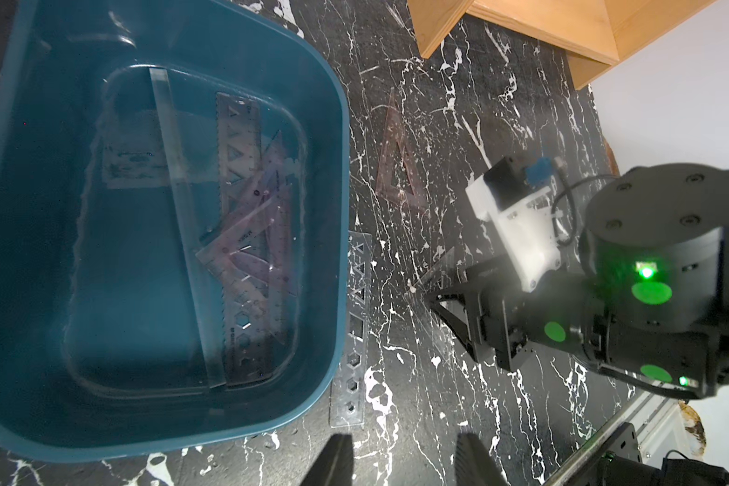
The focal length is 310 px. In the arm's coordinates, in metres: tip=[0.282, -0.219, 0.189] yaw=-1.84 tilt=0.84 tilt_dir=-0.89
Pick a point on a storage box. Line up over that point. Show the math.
Storage box: pixel (281, 407)
Going straight down, the gripper lands at: (299, 391)
Error right in the image ≈ -0.010 m
Error up in the image ≈ -0.008 m
Image right, in the arm's axes = (cos(yaw), sin(yaw)) = (cos(-1.84), sin(-1.84)) = (-0.266, -0.964)
Image up, in the arm's axes = (-sin(yaw), cos(yaw)) = (0.964, -0.266)
Move = error right × image right + error up × image up = -0.010 × (-0.266, -0.964) + (-0.008) × (0.964, -0.266) = (-0.005, 0.012) m
Target = tip + move = (0.282, -0.219) + (-0.005, 0.012) = (0.277, -0.207) m
Length of the move = √((-0.005)² + 0.012²) = 0.013 m
Already lined up (within 0.02 m)? 0.013 < 0.02, so yes
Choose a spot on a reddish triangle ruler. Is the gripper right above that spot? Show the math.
Reddish triangle ruler: pixel (396, 160)
Going straight down, the gripper lands at: (299, 391)
Error right in the image ≈ 0.102 m
Error up in the image ≈ 0.203 m
Image right, in the arm's axes = (cos(yaw), sin(yaw)) = (cos(-1.84), sin(-1.84)) = (-0.266, -0.964)
Image up, in the arm's axes = (-sin(yaw), cos(yaw)) = (0.964, -0.266)
Move = error right × image right + error up × image up = 0.102 × (-0.266, -0.964) + 0.203 × (0.964, -0.266) = (0.169, -0.152) m
Target = tip + move = (0.282, -0.219) + (0.169, -0.152) = (0.451, -0.371) m
Length of the move = √(0.169² + (-0.152)²) = 0.227 m
Lined up (within 0.02 m)? 0.227 ≥ 0.02, so no
